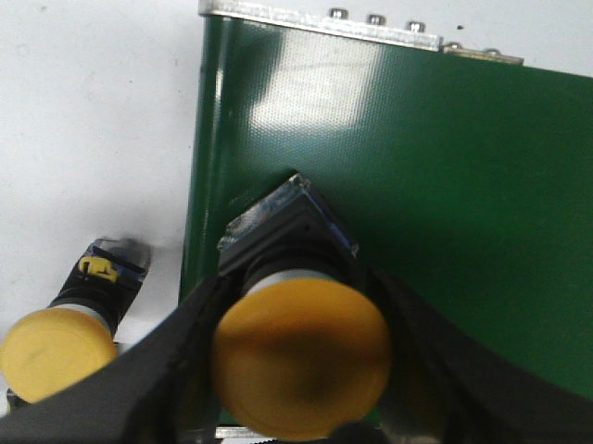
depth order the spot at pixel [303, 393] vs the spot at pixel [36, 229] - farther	The spot at pixel [36, 229].
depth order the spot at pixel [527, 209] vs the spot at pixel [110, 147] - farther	The spot at pixel [110, 147].
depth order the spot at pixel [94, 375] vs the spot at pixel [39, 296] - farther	The spot at pixel [39, 296].
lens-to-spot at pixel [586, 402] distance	6.5 cm.
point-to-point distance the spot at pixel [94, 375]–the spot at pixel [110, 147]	16.4 cm.
